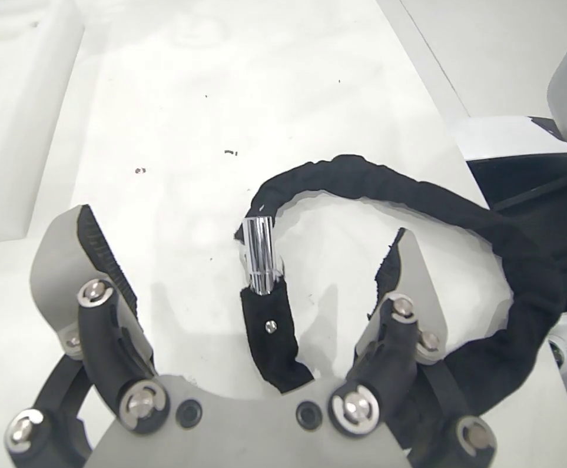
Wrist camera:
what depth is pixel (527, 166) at 59.9 cm
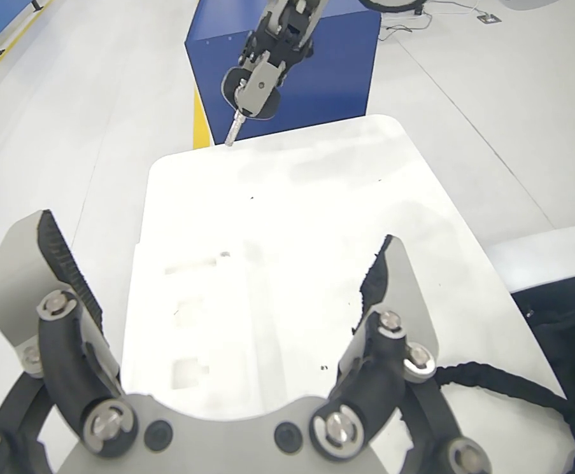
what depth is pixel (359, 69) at 69.6 cm
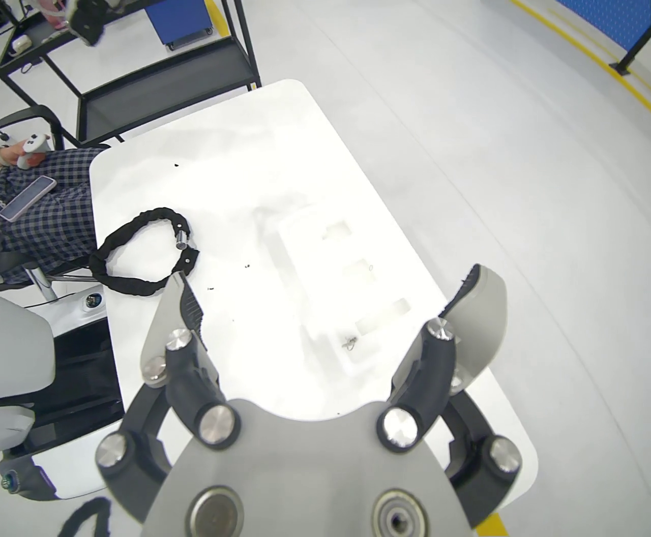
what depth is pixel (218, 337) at 43.6 cm
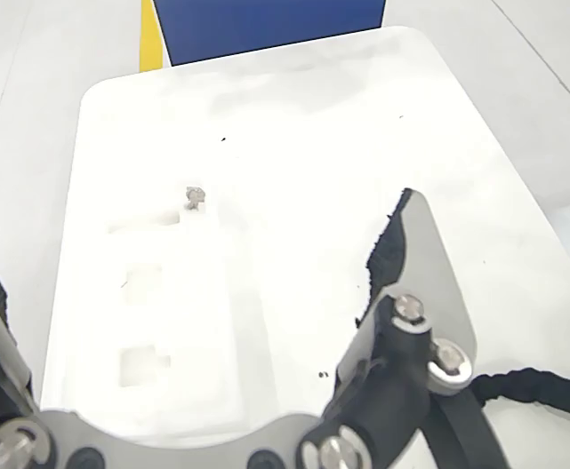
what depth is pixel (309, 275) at 52.5 cm
